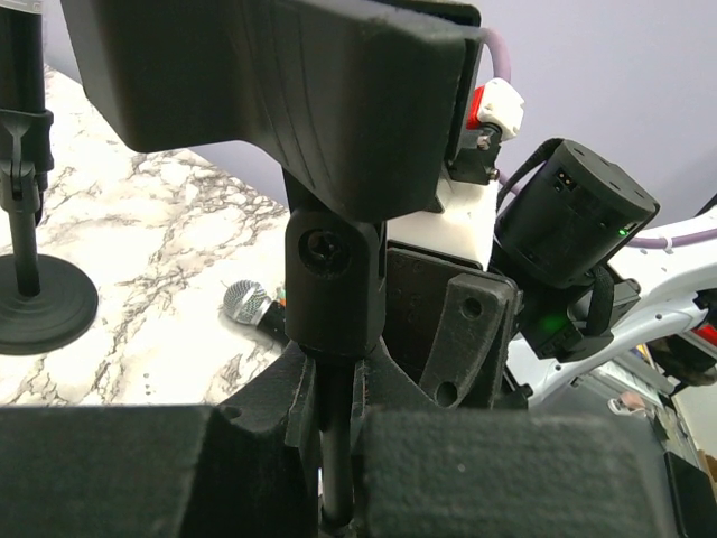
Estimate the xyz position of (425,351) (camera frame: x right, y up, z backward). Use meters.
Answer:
(0.027, -0.033, -0.189)

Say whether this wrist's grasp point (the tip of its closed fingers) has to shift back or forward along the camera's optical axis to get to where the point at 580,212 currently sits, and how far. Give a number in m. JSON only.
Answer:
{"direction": "forward", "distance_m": 0.061}

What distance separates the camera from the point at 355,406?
0.08 meters

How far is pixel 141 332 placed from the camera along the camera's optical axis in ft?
1.49

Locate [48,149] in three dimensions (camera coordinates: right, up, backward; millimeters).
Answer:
(-246, 98, -341)

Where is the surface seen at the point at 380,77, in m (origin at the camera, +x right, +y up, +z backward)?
(0.002, 0.027, -0.060)

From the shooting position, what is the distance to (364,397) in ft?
0.28

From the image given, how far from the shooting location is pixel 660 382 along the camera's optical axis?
89.8 cm

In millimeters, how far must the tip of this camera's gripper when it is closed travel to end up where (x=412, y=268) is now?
49

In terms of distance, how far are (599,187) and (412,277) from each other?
0.10 metres

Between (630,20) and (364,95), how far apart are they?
1.976 ft

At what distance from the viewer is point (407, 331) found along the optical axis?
19.3cm

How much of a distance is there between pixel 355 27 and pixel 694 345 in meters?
1.65

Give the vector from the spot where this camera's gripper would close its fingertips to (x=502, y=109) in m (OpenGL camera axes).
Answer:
(0.060, 0.081, -0.016)

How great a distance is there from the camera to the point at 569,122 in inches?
22.66

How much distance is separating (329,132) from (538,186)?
0.599 ft

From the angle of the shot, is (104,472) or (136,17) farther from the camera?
(136,17)

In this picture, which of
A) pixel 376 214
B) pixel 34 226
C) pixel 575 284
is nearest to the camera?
pixel 376 214

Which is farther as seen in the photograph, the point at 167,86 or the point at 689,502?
the point at 689,502

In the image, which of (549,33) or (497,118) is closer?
(497,118)

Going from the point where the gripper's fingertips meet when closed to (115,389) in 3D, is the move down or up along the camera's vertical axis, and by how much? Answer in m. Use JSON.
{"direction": "down", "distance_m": 0.087}

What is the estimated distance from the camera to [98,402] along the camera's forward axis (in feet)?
1.27

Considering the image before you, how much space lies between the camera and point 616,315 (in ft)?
0.94

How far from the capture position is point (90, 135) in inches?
24.17

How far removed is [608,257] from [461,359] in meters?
0.14

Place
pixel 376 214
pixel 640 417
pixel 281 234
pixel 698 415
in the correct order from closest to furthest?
pixel 376 214, pixel 281 234, pixel 640 417, pixel 698 415

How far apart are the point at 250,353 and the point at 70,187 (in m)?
0.31
